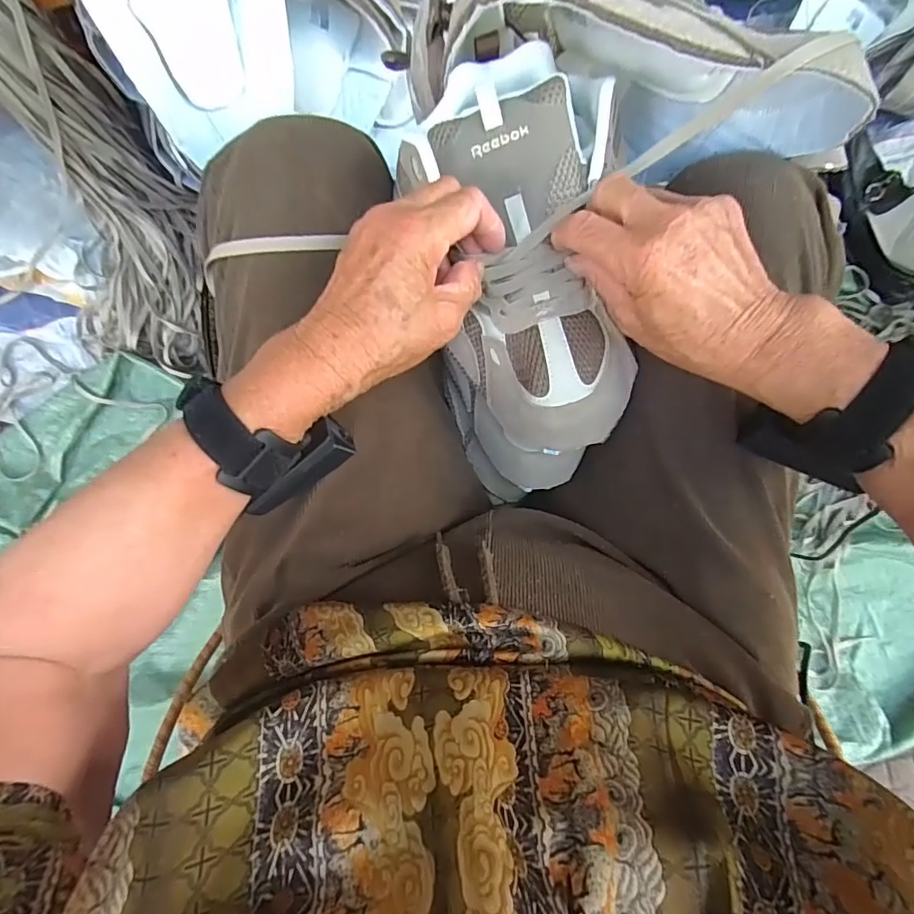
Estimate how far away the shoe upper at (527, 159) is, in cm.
34.8
